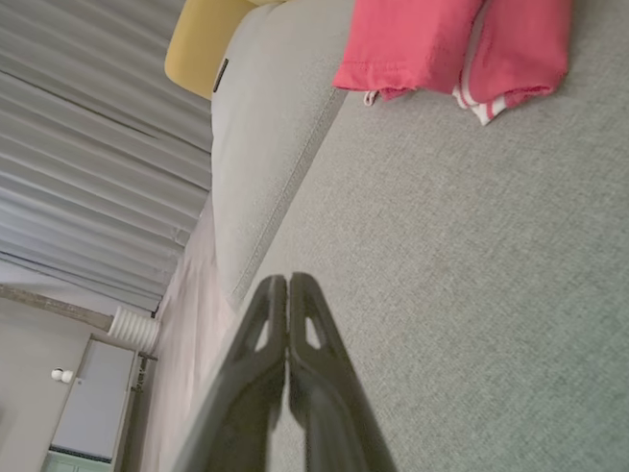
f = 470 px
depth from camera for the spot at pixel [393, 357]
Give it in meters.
0.22 meters.
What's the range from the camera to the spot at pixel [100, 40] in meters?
3.41 meters.
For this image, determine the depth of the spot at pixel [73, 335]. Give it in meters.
3.51 meters.
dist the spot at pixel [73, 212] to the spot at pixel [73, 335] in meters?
1.03 meters.
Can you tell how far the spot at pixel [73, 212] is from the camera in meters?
3.85 meters.
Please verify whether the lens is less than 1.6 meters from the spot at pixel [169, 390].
Nope.
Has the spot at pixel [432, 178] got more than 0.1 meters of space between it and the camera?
Yep.
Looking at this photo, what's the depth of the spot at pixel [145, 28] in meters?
3.45 meters.
